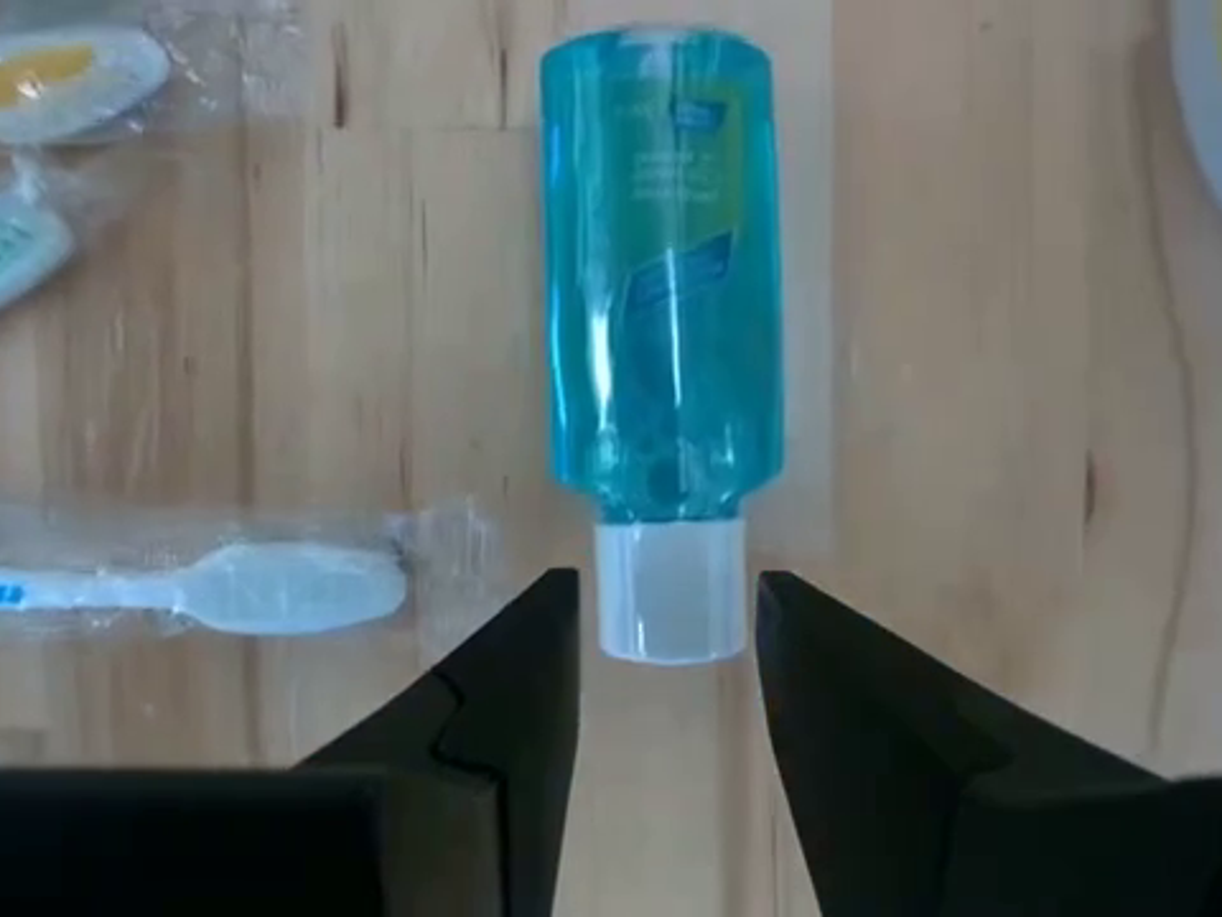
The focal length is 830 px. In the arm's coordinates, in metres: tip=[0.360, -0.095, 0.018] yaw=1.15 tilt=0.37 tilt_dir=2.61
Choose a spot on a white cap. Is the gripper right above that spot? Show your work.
White cap: at (670, 594)
Spot straight below the gripper: (663, 591)
Offset right in the image ≈ 0.000 m
Offset up in the image ≈ -0.001 m
Image right, in the arm's axes = (cos(yaw), sin(yaw)) = (cos(1.15), sin(1.15)) = (0.408, 0.913)
Image up, in the arm's axes = (-sin(yaw), cos(yaw)) = (-0.913, 0.408)
Move = offset right · image right + offset up · image up = 0.000 · (0.408, 0.913) + (-0.001) · (-0.913, 0.408) = (0.001, 0.000) m
New position = tip + move = (0.360, -0.095) + (0.001, 0.000) = (0.361, -0.095) m
Length of the move = √(0.001² + 0.000²) = 0.001 m
Lined up (within 0.02 m)? 0.001 < 0.02, so yes
